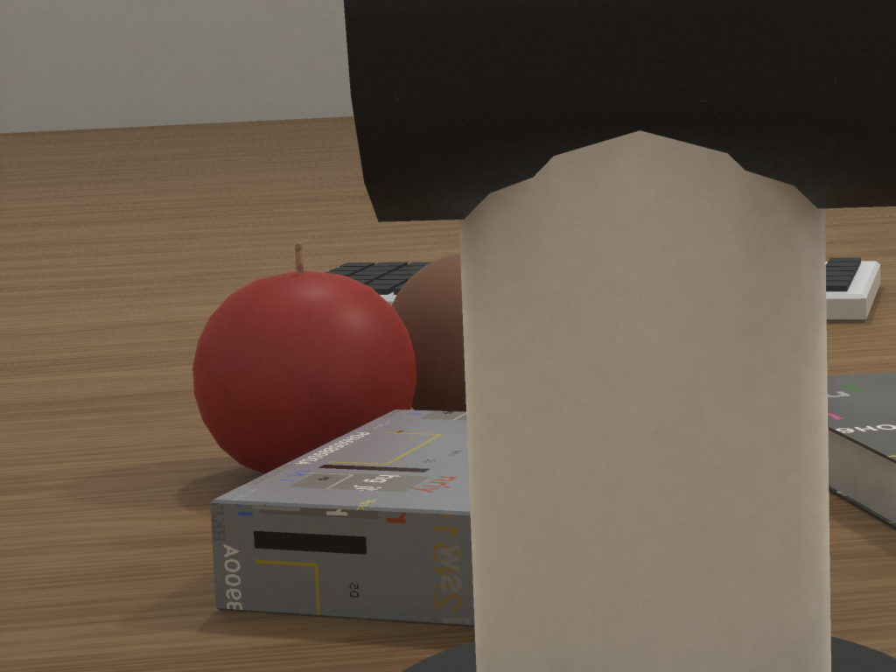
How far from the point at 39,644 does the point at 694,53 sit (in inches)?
11.64

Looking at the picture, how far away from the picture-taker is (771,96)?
1.118ft

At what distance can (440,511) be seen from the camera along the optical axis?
564 mm

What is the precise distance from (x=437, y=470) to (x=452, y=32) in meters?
0.28

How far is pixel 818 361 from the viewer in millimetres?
372

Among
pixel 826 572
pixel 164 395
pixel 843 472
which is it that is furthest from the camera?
pixel 164 395

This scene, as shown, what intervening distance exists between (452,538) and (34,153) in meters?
2.12

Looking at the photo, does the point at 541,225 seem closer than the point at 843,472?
Yes

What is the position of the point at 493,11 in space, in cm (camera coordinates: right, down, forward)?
(0.7, -5.0, 33.8)

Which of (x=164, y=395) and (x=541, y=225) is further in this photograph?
(x=164, y=395)

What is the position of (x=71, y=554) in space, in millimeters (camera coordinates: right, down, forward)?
(-113, 65, 660)

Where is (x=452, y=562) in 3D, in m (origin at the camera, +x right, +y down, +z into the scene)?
(0.001, 0.058, 0.564)

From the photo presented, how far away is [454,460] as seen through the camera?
0.62m

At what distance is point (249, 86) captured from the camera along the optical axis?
314.3 cm

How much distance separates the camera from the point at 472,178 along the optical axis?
35.6cm

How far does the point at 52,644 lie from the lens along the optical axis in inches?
22.28

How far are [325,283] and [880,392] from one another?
0.19 m

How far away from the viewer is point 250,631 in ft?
1.87

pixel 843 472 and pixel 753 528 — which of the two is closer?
pixel 753 528

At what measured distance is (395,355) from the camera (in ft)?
2.40

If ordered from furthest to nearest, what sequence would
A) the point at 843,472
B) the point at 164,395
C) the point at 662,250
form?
the point at 164,395 → the point at 843,472 → the point at 662,250

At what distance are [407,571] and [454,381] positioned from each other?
0.23 meters

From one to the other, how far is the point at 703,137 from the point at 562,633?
0.09 metres
